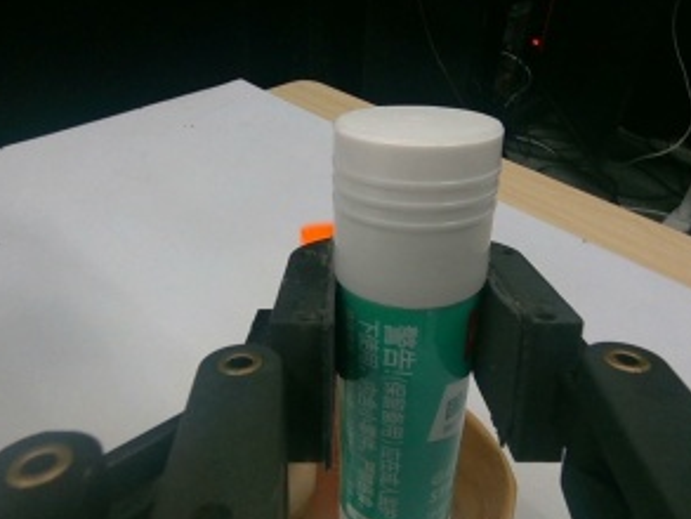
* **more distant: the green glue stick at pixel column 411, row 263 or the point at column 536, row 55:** point at column 536, row 55
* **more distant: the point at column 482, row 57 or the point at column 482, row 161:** point at column 482, row 57
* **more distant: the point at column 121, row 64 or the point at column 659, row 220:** point at column 659, row 220
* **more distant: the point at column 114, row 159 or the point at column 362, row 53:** point at column 362, row 53
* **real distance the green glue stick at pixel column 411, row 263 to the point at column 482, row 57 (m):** 1.73
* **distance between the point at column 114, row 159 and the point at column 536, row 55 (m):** 1.78
